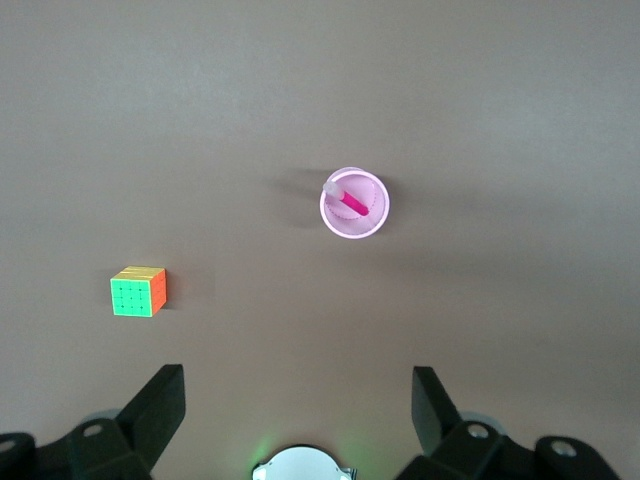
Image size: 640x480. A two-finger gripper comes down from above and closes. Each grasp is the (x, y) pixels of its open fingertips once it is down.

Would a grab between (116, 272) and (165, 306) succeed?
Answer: Yes

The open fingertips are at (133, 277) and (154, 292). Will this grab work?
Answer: No

